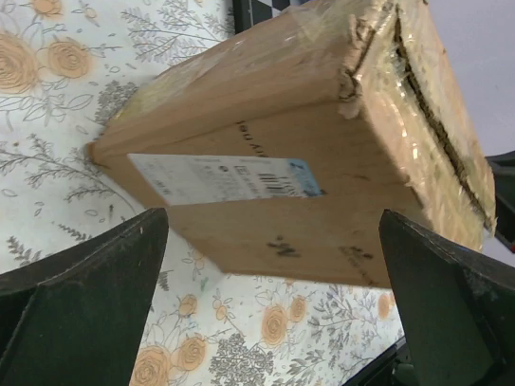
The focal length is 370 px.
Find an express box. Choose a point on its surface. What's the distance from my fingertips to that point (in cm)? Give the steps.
Where the fingertips would meet: at (273, 218), depth ~ 14.9 cm
Express box: at (294, 152), depth ~ 16.7 cm
Forward = object depth - fingertip depth = 16.7 - 14.9 = 1.8 cm
Right of the fingertips ~ 0.9 cm
Down from the fingertips ~ -2.7 cm
Total distance = sqrt(forward**2 + right**2 + down**2) = sqrt(1.8**2 + 0.9**2 + (-2.7)**2) = 3.4 cm
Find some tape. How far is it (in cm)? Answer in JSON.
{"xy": [406, 118], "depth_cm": 16.1}
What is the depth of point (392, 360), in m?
0.567
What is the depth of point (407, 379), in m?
0.543
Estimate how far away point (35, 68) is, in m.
0.245
